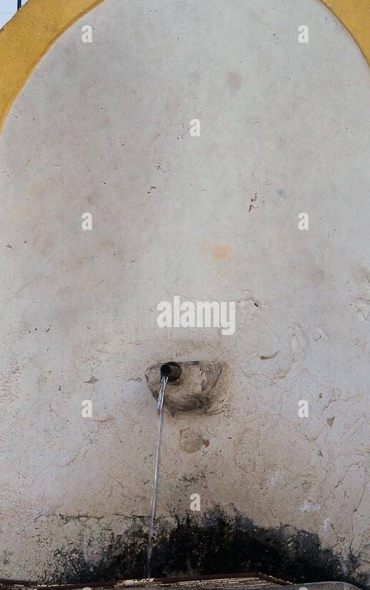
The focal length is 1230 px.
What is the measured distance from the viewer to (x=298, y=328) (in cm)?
520

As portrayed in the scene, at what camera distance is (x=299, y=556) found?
4.95m

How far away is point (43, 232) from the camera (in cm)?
554

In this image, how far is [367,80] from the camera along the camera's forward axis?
17.3ft

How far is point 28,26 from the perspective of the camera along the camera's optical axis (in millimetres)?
5727

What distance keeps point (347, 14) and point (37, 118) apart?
57.4 inches

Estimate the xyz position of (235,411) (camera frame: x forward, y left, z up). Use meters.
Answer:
(5.24, -0.21, -0.50)

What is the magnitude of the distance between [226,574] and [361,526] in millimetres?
900

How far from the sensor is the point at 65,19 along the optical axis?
5.68 meters

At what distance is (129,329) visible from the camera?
17.7ft

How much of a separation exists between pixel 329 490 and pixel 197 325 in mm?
930

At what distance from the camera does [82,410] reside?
17.6 ft

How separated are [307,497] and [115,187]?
1.62 m

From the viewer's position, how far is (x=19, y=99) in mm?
5681

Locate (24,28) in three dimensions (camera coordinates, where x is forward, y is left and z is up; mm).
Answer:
(5727, 737, 1222)

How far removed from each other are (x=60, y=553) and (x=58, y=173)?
1684 millimetres

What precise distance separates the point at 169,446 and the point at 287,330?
0.71 meters

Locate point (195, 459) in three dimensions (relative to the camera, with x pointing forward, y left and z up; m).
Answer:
(5.25, -0.05, -0.70)
